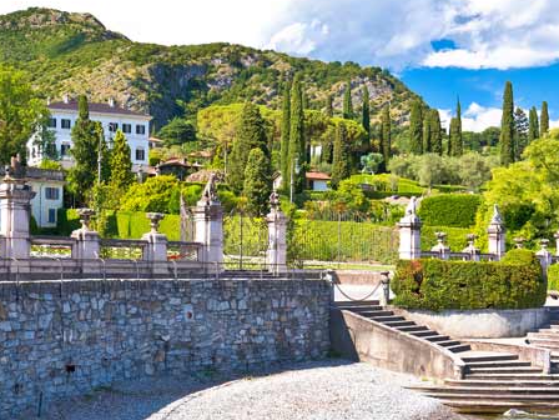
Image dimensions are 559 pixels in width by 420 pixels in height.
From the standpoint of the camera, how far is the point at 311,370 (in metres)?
22.4

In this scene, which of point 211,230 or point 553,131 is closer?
point 211,230

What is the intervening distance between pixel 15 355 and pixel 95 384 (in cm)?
320

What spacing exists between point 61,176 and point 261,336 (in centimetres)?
3977

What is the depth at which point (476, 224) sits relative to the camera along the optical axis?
180 feet

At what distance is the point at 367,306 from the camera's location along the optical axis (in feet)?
86.2

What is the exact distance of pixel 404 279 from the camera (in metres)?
26.6

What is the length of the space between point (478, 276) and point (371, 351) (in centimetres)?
542

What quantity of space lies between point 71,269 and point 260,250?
17425 millimetres

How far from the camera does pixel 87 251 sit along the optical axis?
21.7 meters

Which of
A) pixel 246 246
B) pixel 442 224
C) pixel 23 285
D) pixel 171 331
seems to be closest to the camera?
pixel 23 285

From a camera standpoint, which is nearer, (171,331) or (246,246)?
(171,331)

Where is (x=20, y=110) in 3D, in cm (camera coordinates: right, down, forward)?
(-2397, -912, 6610)

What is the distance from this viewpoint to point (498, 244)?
35.6m

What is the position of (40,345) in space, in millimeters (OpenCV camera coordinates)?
(-5041, 2858, 14827)

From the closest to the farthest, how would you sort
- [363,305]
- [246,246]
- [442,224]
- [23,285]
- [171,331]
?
[23,285] → [171,331] → [363,305] → [246,246] → [442,224]

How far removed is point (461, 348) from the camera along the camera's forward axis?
81.4 ft

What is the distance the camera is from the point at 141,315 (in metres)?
18.7

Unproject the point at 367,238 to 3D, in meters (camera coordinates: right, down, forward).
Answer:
(4.83, 1.71, 43.08)

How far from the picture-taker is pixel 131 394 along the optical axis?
674 inches

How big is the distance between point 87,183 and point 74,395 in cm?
4756

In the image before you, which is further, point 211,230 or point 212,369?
point 211,230

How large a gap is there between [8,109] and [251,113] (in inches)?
918
